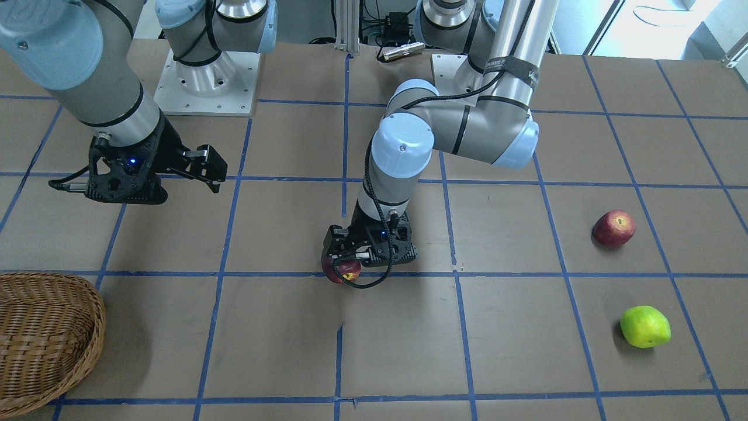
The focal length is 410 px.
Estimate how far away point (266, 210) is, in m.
0.92
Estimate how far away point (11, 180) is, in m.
0.92
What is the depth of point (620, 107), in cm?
113.9
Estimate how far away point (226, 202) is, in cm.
92.7
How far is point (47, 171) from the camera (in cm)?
94.2
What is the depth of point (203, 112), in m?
1.04
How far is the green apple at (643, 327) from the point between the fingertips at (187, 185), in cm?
84.1
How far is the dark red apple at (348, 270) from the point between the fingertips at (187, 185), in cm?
32.8
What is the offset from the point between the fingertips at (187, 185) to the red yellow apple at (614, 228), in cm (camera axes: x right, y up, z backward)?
80.3, -7.5, -23.5
